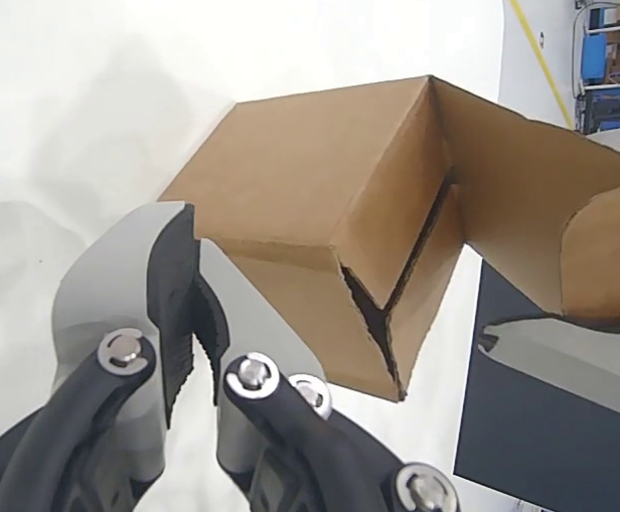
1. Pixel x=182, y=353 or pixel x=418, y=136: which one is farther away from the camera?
pixel x=418, y=136
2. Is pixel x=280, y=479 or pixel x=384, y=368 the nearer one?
pixel x=280, y=479
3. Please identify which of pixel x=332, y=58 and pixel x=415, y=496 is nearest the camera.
pixel x=415, y=496
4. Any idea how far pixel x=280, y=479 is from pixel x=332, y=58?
24.3 cm
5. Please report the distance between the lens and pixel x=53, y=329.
7.8 cm
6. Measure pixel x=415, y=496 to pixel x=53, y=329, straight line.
6.5 cm
